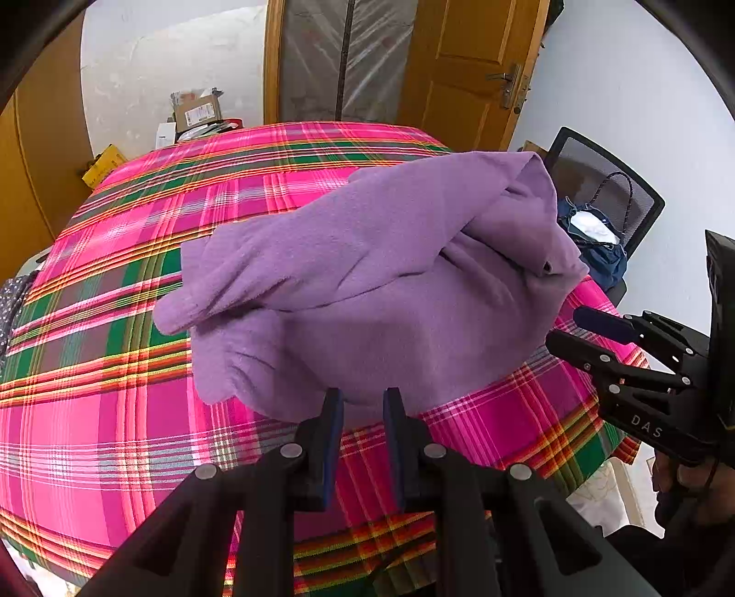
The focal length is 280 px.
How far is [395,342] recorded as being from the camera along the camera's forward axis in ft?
0.611

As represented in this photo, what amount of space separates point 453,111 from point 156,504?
1419 mm

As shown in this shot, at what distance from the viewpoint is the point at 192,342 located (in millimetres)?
163

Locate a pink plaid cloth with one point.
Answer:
(115, 413)

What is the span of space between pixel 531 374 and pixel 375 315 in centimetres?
13.1

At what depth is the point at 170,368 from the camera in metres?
0.158

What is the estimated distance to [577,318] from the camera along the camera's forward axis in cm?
18.2

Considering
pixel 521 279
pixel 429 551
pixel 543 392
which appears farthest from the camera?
pixel 521 279

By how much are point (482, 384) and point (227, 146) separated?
55.9 centimetres

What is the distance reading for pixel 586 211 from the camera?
0.597m

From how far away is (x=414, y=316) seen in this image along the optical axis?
0.202 meters

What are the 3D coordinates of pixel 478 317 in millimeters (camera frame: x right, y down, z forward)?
(90, -3, 210)

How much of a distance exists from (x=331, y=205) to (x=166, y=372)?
15.4 cm

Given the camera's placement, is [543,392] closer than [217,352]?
No

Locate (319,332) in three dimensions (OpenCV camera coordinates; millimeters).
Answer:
(-29, 7, 180)

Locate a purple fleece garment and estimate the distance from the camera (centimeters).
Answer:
(367, 284), 20.4 centimeters

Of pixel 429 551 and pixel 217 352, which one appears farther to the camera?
pixel 217 352

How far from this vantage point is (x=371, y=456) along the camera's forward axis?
0.145 m

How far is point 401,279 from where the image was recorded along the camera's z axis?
221 millimetres

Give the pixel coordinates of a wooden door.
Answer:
(463, 69)
